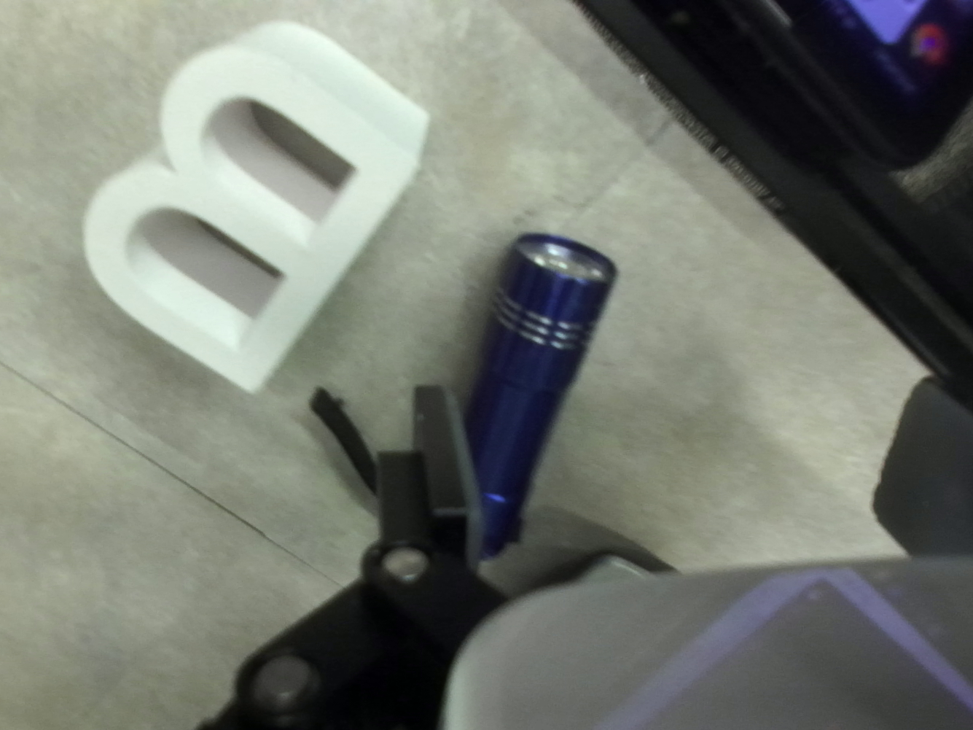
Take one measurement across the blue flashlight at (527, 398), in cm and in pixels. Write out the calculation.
Actual span ~ 2.2 cm
Endpoints: (475, 379), (558, 410)
Span in pixels = sqrt((558 - 475)**2 + (410 - 379)**2) = 89 px
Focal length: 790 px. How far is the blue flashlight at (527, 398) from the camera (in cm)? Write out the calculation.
Distance from the camera = focal length * actual span / span in pixels = 790 * 2.2 / 89 = 19.5 cm
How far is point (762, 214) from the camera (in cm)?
18.0
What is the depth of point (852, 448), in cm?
21.0
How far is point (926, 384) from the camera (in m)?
0.14
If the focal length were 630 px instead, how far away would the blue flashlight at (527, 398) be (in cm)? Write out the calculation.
Distance from the camera = focal length * actual span / span in pixels = 630 * 2.2 / 89 = 15.6 cm
